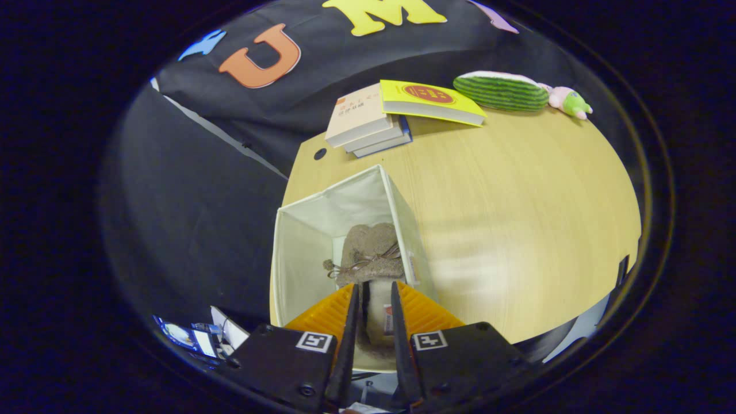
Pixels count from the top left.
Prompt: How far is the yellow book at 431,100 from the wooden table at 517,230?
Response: Approximately 370 millimeters.

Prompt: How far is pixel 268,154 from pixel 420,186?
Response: Approximately 848 millimeters.

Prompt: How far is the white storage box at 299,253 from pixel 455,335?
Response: Approximately 296 millimeters.

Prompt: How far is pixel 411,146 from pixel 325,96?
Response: Approximately 439 millimeters.

